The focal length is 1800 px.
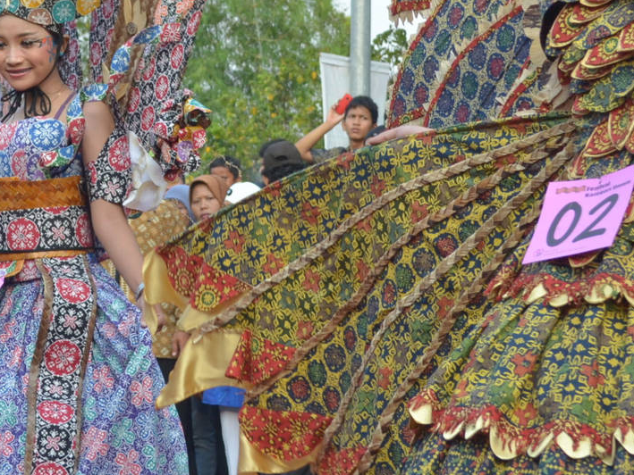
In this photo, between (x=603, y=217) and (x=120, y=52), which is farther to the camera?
(x=120, y=52)

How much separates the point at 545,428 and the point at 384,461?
20.4 inches

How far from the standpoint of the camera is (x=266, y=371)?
3.82m

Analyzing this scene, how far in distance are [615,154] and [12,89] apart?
238 cm

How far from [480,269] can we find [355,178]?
36 centimetres

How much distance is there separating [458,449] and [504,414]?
0.39ft

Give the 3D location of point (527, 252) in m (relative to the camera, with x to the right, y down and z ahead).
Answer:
(0.40, 0.03, 3.50)

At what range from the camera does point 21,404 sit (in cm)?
502

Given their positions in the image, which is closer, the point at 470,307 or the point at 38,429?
the point at 470,307

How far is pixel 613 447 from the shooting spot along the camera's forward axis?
10.4 feet

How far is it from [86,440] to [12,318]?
0.42 meters

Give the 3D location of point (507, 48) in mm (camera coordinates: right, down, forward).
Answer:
(474, -471, 4480)

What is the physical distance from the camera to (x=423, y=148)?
12.5ft

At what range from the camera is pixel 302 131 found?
101 ft

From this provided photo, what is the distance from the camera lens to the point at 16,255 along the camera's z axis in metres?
5.21

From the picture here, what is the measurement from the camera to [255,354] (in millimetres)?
3832

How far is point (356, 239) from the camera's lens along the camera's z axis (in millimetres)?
3832

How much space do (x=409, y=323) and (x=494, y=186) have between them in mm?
336

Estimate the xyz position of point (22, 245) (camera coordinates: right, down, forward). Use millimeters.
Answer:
(-855, 25, 5195)

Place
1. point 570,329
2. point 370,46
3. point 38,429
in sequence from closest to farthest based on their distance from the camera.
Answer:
point 570,329 < point 38,429 < point 370,46

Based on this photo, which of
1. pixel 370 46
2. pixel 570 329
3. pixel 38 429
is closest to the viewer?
pixel 570 329

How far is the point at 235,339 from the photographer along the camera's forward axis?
383 centimetres

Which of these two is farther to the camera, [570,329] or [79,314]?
[79,314]
